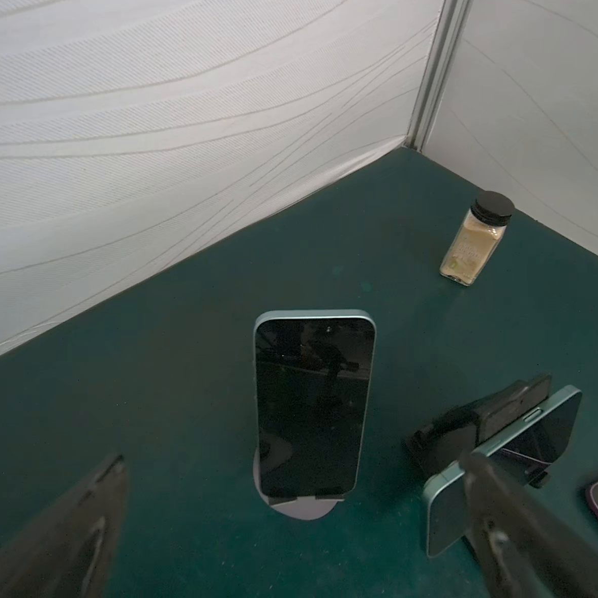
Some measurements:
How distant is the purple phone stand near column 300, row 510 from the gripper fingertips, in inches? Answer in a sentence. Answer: The purple phone stand is 9.2 inches away.
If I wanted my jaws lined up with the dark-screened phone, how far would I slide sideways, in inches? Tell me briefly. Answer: Probably 0.6 inches to the right.
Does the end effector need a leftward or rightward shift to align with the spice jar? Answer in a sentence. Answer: That's right.
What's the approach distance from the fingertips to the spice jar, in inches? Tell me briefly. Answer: About 12.0 inches, forward only.
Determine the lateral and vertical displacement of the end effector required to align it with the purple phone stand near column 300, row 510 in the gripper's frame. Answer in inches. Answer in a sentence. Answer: The gripper should go 0.3 inches to the right and 8.0 inches down.
